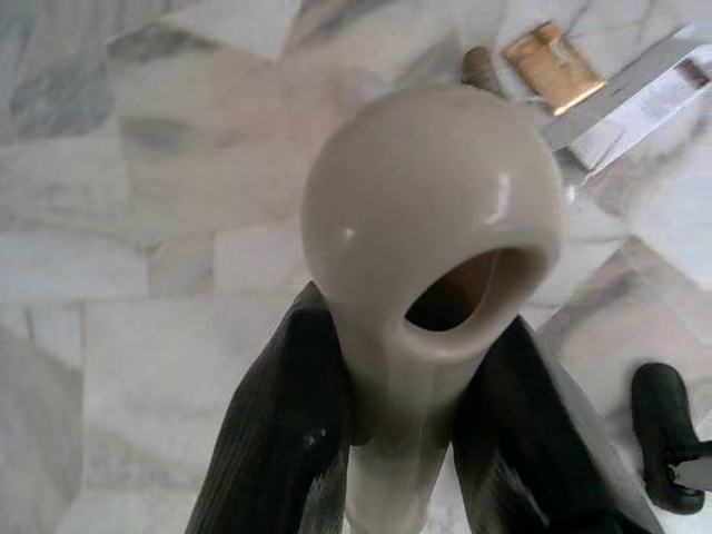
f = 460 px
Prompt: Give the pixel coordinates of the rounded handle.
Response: <429, 224>

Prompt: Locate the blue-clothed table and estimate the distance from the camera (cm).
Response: There isn't a blue-clothed table in this view.

